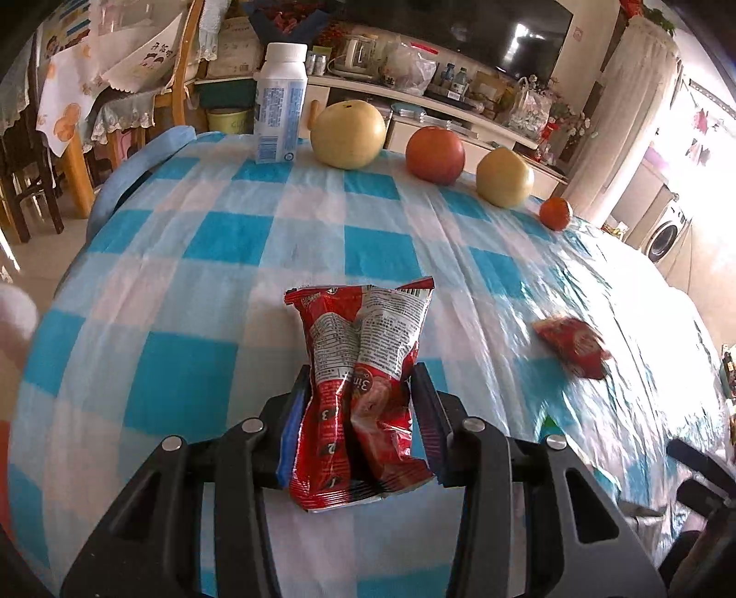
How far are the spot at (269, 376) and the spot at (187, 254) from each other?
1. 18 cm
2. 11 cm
2
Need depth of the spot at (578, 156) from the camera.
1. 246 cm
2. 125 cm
2
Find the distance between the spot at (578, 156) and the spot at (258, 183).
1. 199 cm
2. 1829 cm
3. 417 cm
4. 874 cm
1
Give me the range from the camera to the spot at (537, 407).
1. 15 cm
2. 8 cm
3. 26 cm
1
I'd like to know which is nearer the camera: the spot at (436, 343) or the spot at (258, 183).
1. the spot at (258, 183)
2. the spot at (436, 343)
2
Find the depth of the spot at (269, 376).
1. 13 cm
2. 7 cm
1
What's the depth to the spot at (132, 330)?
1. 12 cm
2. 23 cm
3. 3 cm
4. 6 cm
1
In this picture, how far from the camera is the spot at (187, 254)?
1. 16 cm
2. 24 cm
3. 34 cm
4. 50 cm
1
